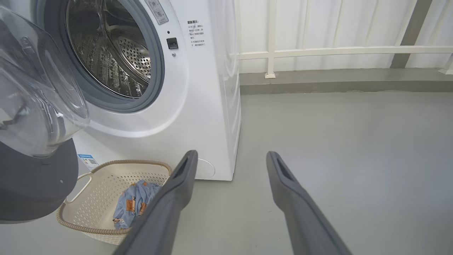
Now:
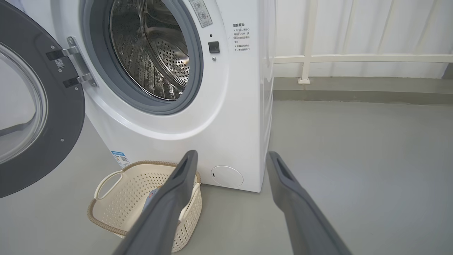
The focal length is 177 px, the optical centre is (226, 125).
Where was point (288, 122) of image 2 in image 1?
[257, 115]
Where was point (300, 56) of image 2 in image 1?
[264, 52]
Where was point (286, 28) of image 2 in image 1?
[250, 26]
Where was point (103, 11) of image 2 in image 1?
[58, 10]
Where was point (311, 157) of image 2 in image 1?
[277, 144]
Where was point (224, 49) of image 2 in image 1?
[182, 45]
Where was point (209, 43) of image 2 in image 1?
[167, 39]
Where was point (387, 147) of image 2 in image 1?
[343, 130]
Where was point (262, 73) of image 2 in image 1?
[220, 66]
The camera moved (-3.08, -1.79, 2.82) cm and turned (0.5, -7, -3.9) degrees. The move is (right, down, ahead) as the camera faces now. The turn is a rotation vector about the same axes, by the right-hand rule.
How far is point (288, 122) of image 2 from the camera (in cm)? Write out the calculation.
Same point in image 1: (257, 115)
Lens distortion: small
With the camera's turn undone = (257, 115) rotated by (-0.5, 7, 3.9) degrees = (280, 119)
Shift in x = 280 - 288 = -8 px, too small to triangulate
Estimated depth ≈ 88.4 cm
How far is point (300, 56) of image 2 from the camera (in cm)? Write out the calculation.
Same point in image 1: (264, 52)
Lens distortion: small
With the camera's turn undone = (264, 52) rotated by (-0.5, 7, 3.9) degrees = (292, 55)
Shift in x = 292 - 300 = -8 px, too small to triangulate
Estimated depth ≈ 101.5 cm
